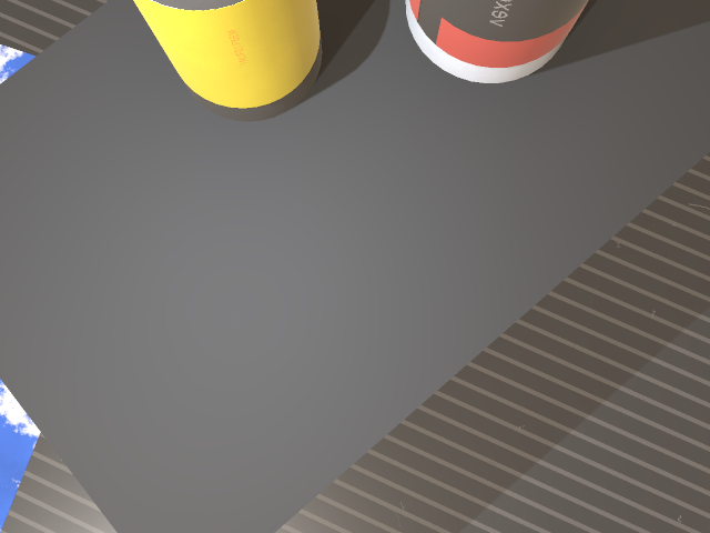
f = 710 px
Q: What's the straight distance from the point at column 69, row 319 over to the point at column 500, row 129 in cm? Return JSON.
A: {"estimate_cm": 18.7}
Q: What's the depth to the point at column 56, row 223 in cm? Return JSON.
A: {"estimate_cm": 28.5}
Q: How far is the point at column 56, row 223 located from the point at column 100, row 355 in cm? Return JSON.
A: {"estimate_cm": 5.6}
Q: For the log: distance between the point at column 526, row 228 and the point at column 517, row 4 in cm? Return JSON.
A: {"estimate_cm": 8.8}
